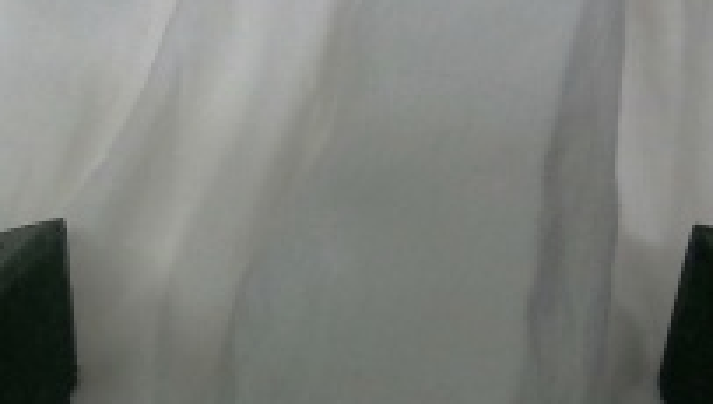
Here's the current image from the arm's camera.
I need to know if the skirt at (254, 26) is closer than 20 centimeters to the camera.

yep

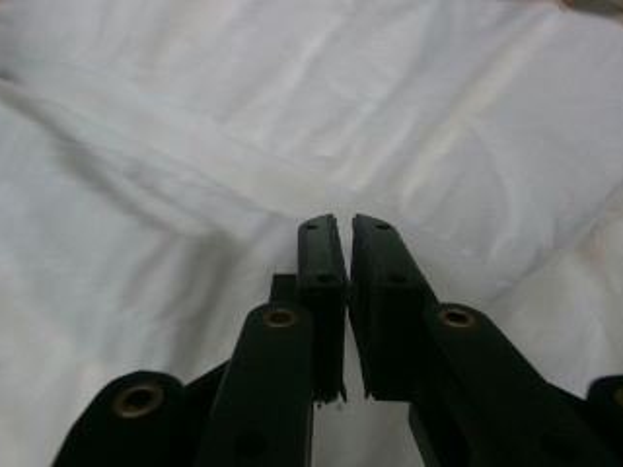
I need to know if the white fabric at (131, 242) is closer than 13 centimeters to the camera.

nope

